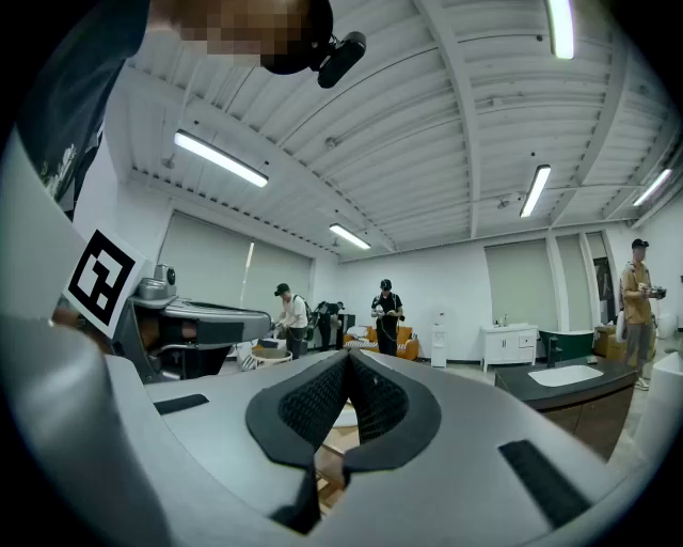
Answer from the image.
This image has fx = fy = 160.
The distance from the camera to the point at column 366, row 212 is 275.8 centimeters.
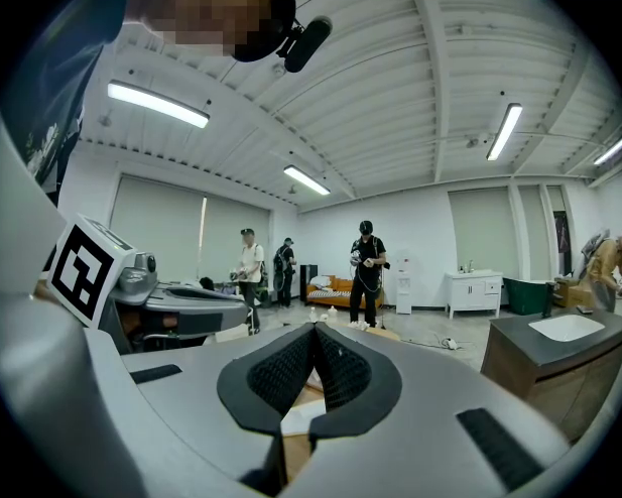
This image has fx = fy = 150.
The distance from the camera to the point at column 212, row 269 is 285.0 centimeters.
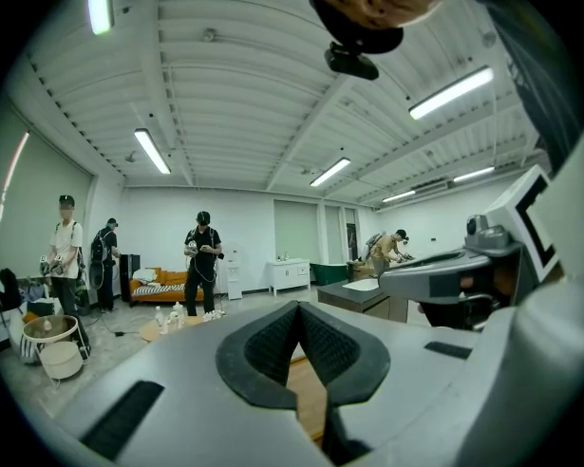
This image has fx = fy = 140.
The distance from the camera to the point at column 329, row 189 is 411.9 centimeters.
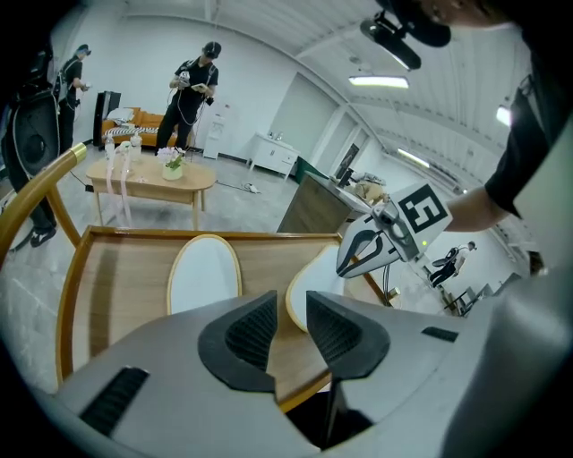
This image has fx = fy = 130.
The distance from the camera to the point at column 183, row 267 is 16.7 centimeters.
